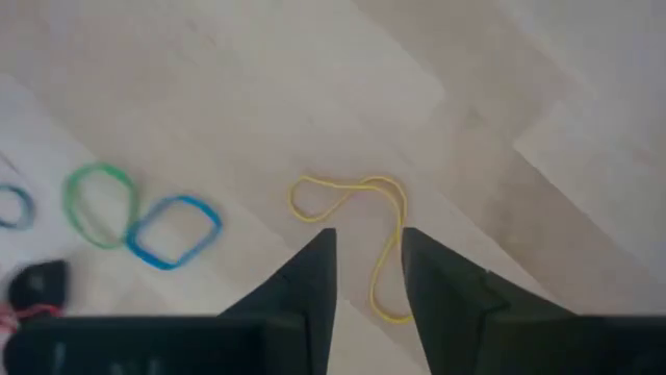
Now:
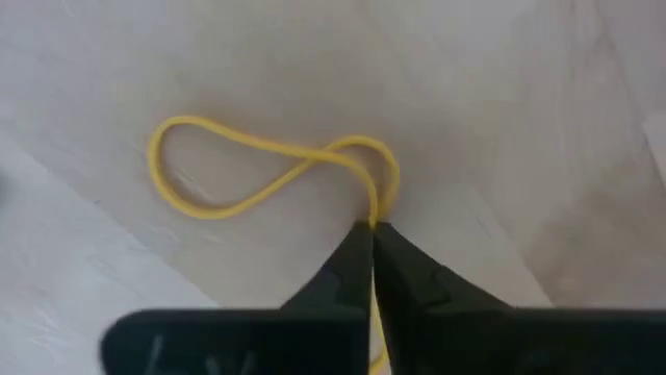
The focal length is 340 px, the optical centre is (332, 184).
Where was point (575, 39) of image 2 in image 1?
[446, 119]
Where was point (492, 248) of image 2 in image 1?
[443, 206]
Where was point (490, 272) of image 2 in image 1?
[447, 219]
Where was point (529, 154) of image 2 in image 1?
[443, 162]
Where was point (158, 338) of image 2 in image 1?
on the gripper
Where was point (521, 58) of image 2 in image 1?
[427, 129]
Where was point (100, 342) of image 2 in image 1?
on the gripper
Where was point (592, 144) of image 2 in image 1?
[471, 155]
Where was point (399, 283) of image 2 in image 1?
on the gripper
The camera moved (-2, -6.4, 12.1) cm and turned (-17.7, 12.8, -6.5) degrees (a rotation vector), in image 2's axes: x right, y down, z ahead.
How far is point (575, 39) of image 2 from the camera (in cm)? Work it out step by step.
In image 1: (446, 119)
Lens distortion: small
Corrected for the turn = (446, 119) rotated by (17.7, -12.8, 6.5) degrees = (386, 17)
Shift in x = 386 - 575 = -189 px
Pixels from centre = 386 - 332 = 54 px
Depth = (focal length * move right - pixels from centre * move ahead) / shift = (340 * (-2) - 54 * 12.1) / (-189) = (-680 - 653.4) / (-189) = -1333.4 / (-189) = 7.1 cm
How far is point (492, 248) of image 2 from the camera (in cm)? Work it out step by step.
In image 1: (443, 206)
Lens distortion: small
Corrected for the turn = (443, 206) rotated by (17.7, -12.8, 6.5) degrees = (367, 109)
Shift in y = 109 - 248 = -139 px
Pixels from centre = 109 - 184 = -75 px
Depth = (focal length * move down - pixels from centre * move ahead) / shift = (340 * (-6.4) - (-75) * 12.1) / (-139) = (-2176 - (-907.5)) / (-139) = -1268.5 / (-139) = 9.1 cm
